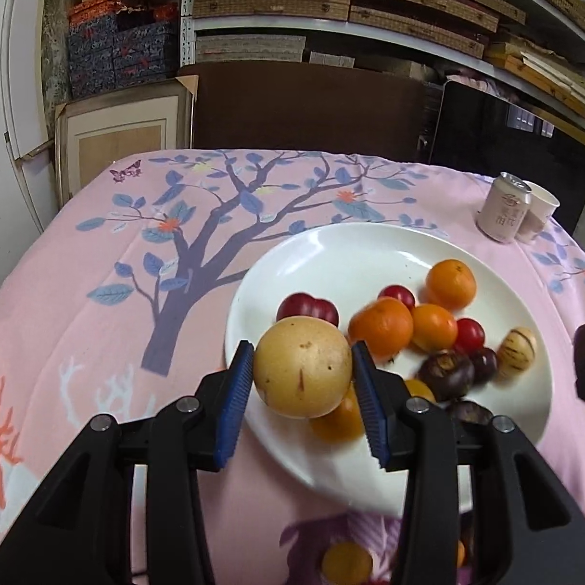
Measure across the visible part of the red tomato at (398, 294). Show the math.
Physical span ≈ 2.6 cm
Opposite edges: (383, 289), (415, 301)
Span in the image = √((415 - 383)² + (301 - 289)²) = 34 px
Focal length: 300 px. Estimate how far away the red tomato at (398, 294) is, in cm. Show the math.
Depth = focal length × physical span / span in the image = 300 × 2.6 / 34 = 22.9 cm
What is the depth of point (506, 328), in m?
0.219
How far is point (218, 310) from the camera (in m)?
0.231
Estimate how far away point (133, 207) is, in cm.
33.2
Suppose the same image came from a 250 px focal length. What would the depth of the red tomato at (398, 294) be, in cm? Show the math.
Depth = focal length × physical span / span in the image = 250 × 2.6 / 34 = 19.1 cm
